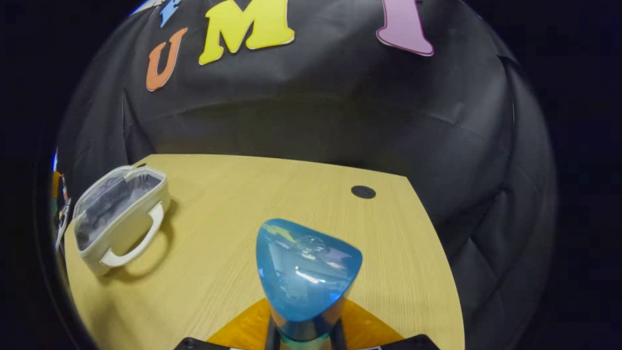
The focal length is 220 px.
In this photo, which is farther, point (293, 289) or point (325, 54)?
point (325, 54)

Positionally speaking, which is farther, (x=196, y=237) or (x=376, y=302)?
(x=196, y=237)

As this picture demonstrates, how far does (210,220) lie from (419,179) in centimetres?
60.9

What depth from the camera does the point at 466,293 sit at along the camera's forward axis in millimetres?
638

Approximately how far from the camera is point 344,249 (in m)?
0.078

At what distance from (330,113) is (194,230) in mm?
485

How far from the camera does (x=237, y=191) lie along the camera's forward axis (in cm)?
46.9

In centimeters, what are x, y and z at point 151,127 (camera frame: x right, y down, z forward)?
(-69.3, -28.9, 76.9)

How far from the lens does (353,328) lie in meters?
0.084

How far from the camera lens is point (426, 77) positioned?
1.653ft

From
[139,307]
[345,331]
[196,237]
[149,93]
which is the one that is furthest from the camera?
[149,93]

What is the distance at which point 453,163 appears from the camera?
1.954ft

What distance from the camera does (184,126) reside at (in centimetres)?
71.0

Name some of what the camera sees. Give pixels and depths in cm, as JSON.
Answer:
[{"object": "table", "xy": [249, 200], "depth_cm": 43.4}, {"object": "bottle", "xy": [306, 286], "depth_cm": 6.3}]

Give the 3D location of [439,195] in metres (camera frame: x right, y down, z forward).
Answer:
(0.439, 0.056, 0.655)

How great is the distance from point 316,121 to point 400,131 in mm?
242

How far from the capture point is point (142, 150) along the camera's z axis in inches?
34.34

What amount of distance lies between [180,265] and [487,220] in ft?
3.204
